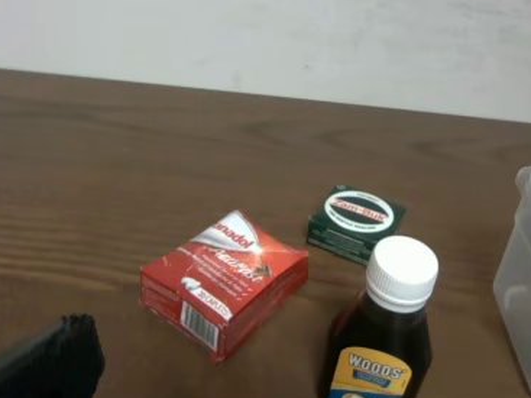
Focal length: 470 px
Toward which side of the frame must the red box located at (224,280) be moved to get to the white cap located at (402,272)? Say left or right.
right
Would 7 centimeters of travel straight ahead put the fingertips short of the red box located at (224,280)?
yep
